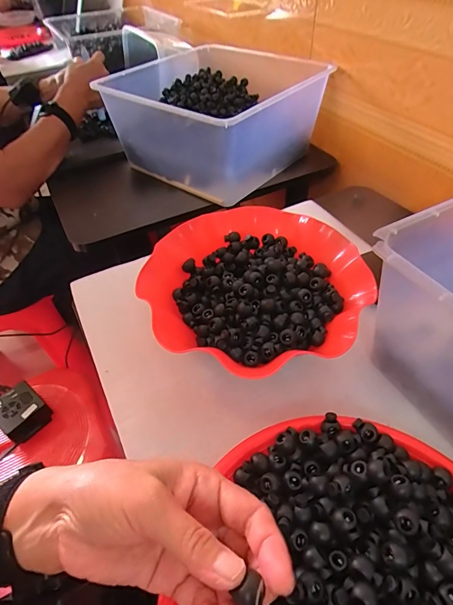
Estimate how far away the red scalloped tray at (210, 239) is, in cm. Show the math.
Edge pixels: (135, 292), (376, 292)
True span: about 26.0 cm
Apparent span = 376 - 135 = 241 px
Focal length: about 370 px
Depth = focal length * true span / apparent span = 370 * 26.0 / 241 = 39.9 cm
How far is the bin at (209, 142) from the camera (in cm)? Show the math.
Edge pixels: (91, 85), (326, 85)
True span: about 42.5 cm
Apparent span = 326 - 91 = 235 px
Depth = focal length * true span / apparent span = 370 * 42.5 / 235 = 66.9 cm
